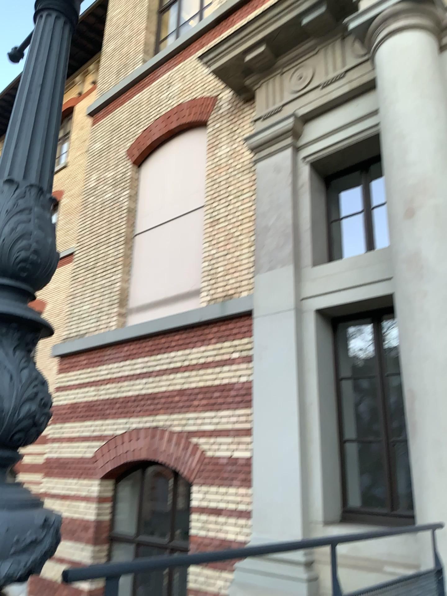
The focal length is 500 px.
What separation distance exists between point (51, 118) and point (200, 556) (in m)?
1.25

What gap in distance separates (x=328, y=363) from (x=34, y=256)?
411cm

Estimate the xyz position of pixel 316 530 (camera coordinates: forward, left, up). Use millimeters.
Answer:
(4270, -810, -2060)

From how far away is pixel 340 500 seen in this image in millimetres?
4555

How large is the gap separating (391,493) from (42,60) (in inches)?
168

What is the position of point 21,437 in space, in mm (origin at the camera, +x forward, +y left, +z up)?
(1032, 420, -304)

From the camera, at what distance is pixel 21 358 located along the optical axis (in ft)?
3.46

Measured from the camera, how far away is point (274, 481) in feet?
15.0

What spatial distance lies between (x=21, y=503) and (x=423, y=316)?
293 centimetres

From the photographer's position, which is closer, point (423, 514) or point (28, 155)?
point (28, 155)

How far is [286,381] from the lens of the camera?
485 centimetres

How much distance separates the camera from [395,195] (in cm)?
376

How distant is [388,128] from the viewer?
400cm

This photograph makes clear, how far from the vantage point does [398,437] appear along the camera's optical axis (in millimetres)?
4422

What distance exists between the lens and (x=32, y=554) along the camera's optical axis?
94 cm

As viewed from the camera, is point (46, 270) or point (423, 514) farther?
point (423, 514)

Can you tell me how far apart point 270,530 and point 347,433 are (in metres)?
1.13

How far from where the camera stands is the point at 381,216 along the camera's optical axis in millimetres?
4824

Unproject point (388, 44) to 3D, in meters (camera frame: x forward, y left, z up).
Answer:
(4.23, -1.42, 2.11)

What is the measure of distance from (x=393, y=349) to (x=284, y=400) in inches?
45.1
